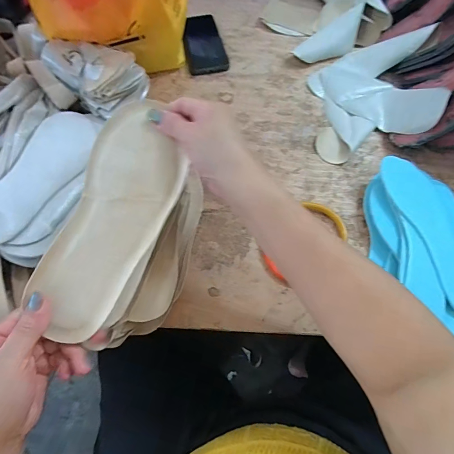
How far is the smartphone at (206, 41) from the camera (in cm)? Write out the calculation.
Opposite edges: (200, 15), (210, 74)
Actual size across the view ~ 11.8 cm
Apparent size = sqrt((210 - 200)**2 + (74 - 15)**2) = 60 px
Focal length ~ 310 px
Distance from the camera = focal length * actual size / apparent size = 310 * 11.8 / 60 = 61.0 cm
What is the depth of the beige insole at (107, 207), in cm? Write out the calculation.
Opposite edges: (162, 104), (49, 340)
Actual size across the view ~ 25.0 cm
Apparent size = sqrt((162 - 49)**2 + (340 - 104)**2) = 262 px
Distance from the camera = focal length * actual size / apparent size = 310 * 25.0 / 262 = 29.6 cm
